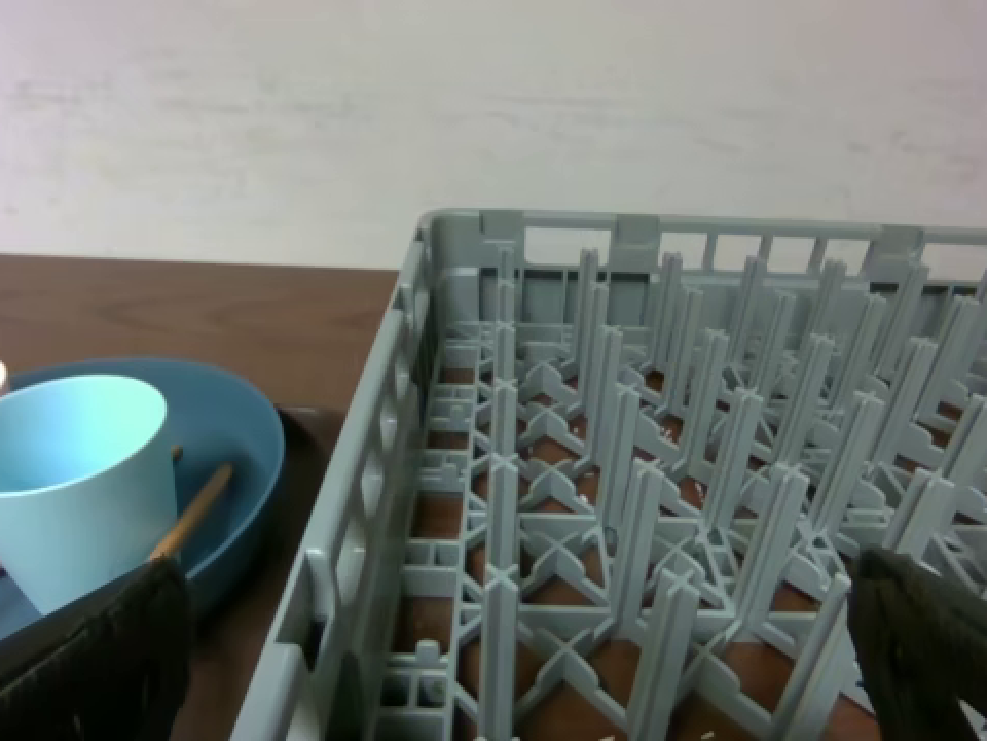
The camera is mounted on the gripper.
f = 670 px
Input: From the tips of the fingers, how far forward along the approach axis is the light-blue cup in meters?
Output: 0.166 m
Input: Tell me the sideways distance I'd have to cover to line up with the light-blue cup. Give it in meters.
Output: Left 0.194 m
